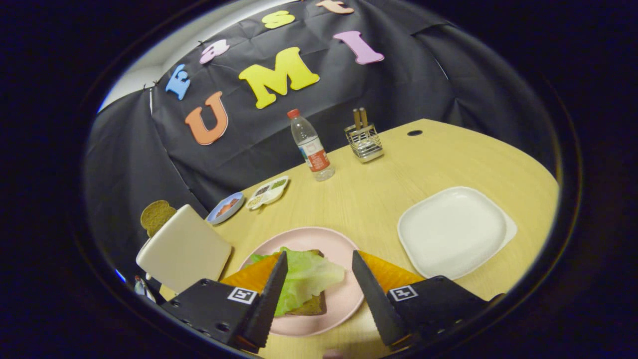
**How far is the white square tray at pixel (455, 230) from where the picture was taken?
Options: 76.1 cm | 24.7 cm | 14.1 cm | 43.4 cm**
14.1 cm

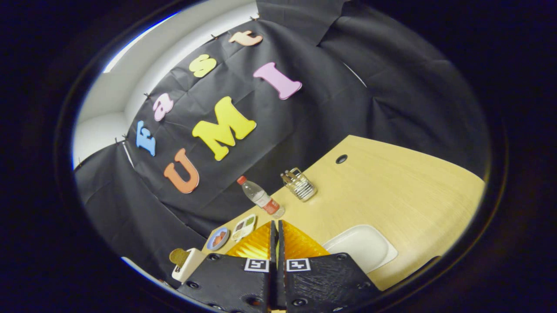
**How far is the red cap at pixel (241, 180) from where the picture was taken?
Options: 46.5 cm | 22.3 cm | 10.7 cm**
46.5 cm

